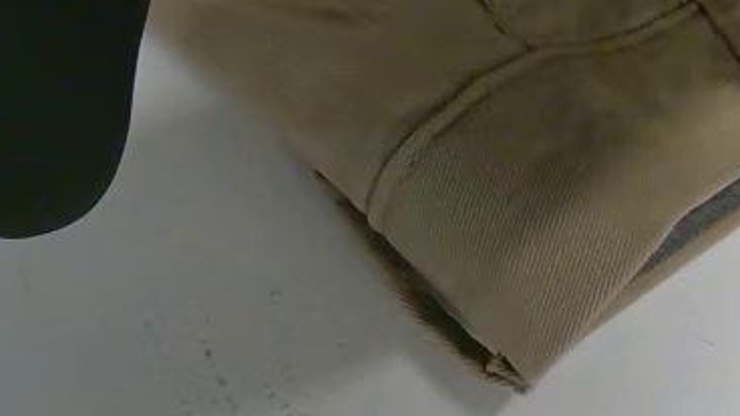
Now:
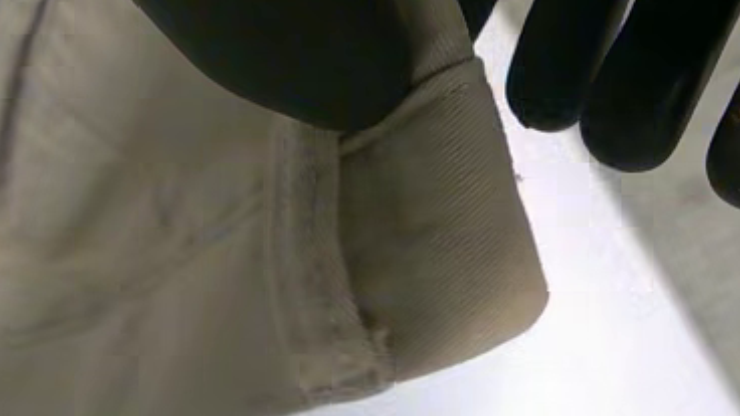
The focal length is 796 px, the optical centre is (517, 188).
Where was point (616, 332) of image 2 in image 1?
out of view
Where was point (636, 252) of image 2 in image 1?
out of view
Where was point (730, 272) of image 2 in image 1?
out of view
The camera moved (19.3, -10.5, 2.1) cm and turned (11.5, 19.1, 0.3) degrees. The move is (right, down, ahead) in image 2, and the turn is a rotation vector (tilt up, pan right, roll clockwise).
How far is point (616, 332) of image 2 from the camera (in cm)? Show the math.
Match in image 1: out of view, so can't triangulate
Depth ≈ 62.7 cm
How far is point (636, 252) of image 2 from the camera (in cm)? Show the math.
Match in image 1: out of view, so can't triangulate
Depth ≈ 72.2 cm
